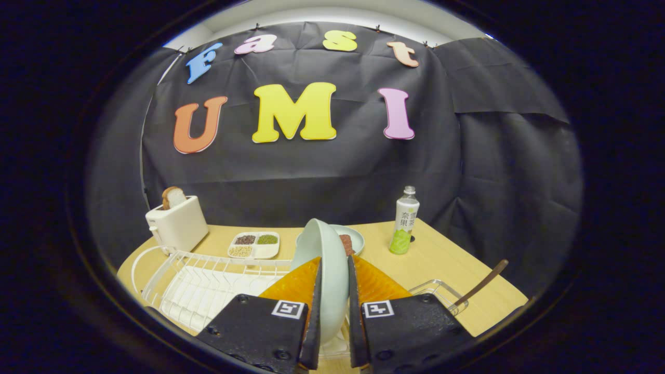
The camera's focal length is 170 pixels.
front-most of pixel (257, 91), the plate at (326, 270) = the plate at (326, 270)
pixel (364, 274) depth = 11 cm
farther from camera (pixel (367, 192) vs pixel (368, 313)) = pixel (367, 192)
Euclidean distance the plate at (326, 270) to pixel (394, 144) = 68 cm
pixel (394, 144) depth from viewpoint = 67 cm
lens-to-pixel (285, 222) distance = 66 cm
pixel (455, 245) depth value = 41 cm
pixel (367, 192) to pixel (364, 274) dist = 60 cm
